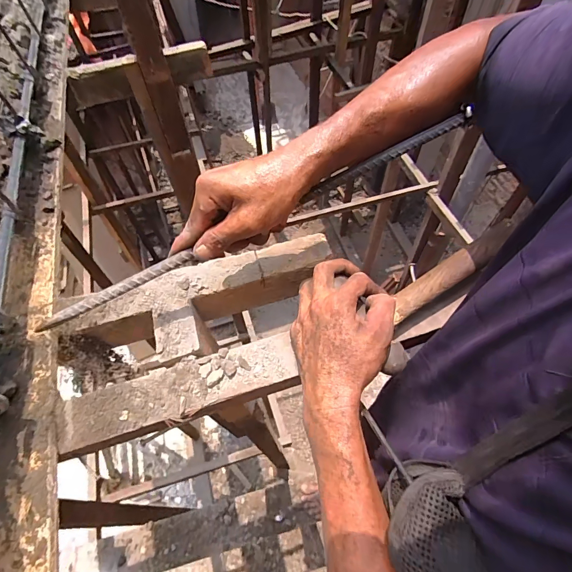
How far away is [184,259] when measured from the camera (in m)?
0.348

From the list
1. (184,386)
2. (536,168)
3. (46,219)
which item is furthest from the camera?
(46,219)

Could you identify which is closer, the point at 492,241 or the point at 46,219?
the point at 492,241

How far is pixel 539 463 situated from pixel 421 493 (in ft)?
0.268

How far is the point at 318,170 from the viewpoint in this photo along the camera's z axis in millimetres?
313

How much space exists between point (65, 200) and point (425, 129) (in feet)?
8.136

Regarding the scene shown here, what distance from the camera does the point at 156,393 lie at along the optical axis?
35.8 cm

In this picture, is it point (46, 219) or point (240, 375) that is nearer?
point (240, 375)

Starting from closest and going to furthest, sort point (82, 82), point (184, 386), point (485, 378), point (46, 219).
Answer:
point (485, 378) → point (184, 386) → point (46, 219) → point (82, 82)

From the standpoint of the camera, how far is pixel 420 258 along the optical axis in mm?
2493

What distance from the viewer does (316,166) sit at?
1.012ft

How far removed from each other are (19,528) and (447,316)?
0.447m

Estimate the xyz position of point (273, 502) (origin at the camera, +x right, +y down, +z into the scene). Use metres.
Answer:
(-0.042, 0.749, 1.213)

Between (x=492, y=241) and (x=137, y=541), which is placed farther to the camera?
(x=137, y=541)

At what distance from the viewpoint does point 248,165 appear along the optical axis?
0.308 meters

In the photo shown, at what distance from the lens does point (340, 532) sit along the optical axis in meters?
0.279

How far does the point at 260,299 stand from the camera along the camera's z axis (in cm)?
45.9

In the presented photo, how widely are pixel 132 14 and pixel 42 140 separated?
0.278 metres

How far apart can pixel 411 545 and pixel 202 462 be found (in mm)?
1330

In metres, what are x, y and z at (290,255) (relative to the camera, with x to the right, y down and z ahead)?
(0.005, -0.038, 0.440)

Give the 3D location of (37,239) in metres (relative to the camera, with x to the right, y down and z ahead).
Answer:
(-0.320, -0.059, 0.452)

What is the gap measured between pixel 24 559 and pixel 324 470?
0.254 meters

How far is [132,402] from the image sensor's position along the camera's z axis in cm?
35.2
